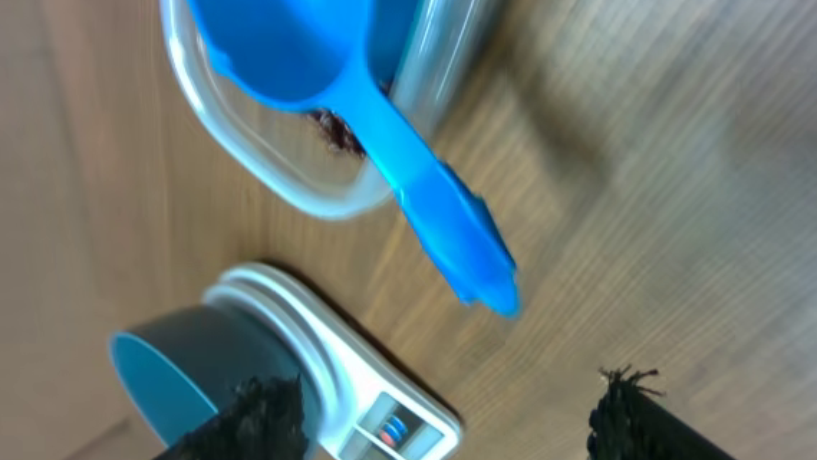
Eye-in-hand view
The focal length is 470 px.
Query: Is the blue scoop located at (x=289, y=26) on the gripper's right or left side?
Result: left
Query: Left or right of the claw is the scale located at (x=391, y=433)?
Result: left
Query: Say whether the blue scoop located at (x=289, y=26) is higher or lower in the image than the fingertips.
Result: higher
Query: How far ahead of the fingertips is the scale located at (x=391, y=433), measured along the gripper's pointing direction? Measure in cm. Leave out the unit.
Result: 17.3
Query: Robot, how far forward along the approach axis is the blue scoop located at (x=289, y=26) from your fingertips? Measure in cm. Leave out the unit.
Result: 13.4
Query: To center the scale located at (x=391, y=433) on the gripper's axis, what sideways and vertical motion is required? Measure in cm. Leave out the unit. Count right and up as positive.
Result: [-4.8, -20.1]
